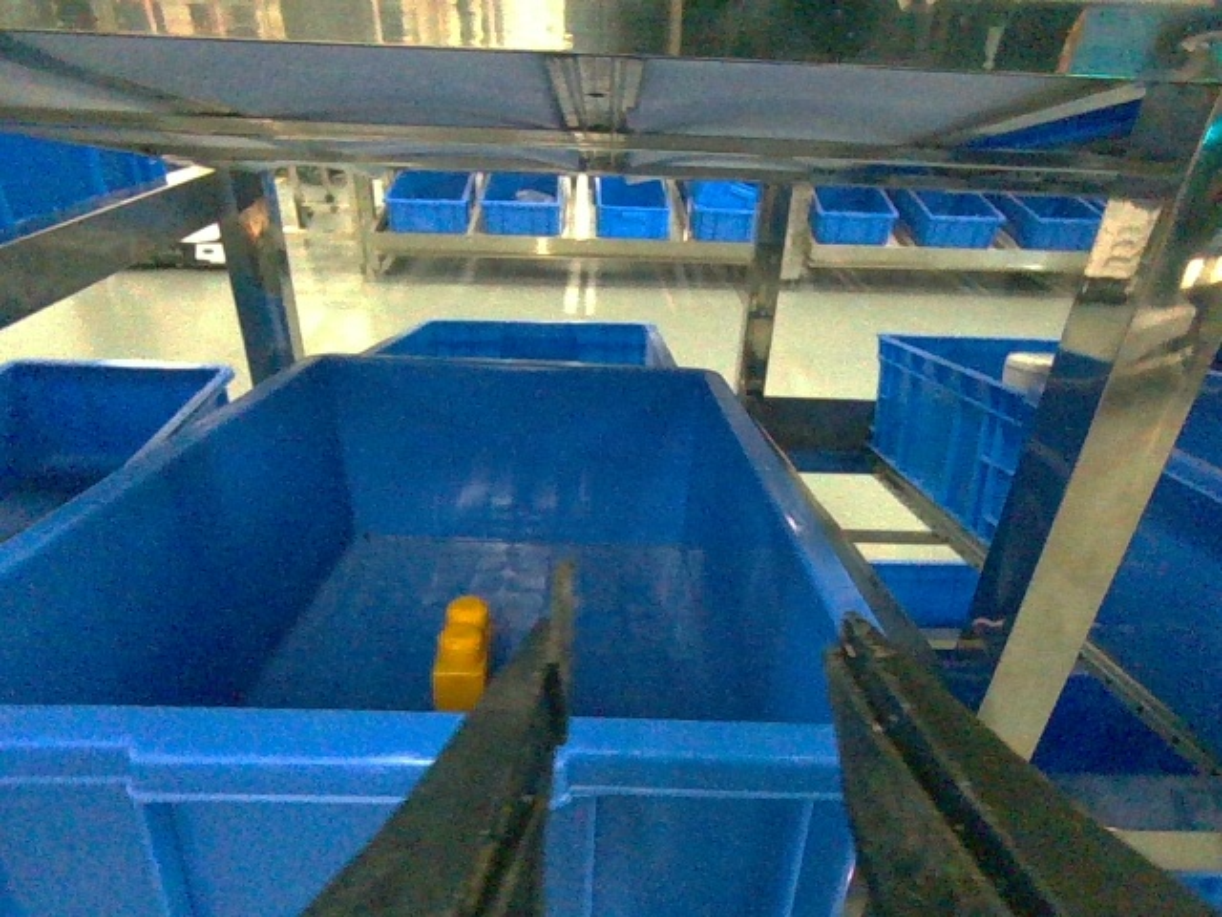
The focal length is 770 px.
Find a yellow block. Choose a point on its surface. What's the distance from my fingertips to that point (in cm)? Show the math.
Where the fingertips would meet: pixel (694, 649), depth ≈ 10.0 cm
Yellow block: pixel (463, 656), depth ≈ 46.8 cm
Ahead = object depth − fingertip depth = 46.8 − 10.0 = 36.8 cm
Right of the fingertips ≈ -10.9 cm
Down from the fingertips ≈ 8.8 cm
Straight-line distance = √(ahead² + right² + down²) = √(36.8² + (-10.9)² + 8.8²) = 39.4 cm
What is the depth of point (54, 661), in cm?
33.1
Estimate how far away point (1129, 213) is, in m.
0.282
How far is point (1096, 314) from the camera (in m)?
0.297
